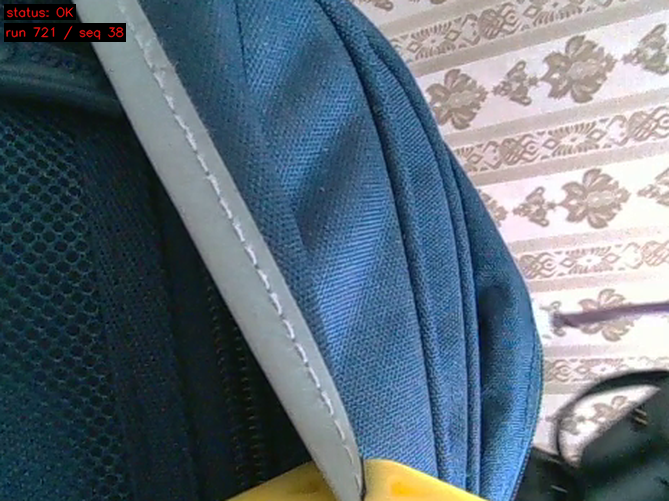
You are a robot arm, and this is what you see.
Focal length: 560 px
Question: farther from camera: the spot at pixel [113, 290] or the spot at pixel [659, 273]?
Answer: spot at pixel [659, 273]

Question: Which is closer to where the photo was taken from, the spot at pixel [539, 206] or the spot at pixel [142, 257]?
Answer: spot at pixel [142, 257]

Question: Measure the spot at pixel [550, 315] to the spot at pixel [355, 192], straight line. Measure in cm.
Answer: 63.1

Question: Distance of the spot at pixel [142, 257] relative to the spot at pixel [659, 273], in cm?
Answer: 65.7

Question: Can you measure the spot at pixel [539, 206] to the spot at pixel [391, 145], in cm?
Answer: 57.1

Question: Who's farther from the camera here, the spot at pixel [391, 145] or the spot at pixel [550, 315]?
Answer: spot at pixel [550, 315]

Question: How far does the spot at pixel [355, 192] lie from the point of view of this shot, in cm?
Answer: 12.0

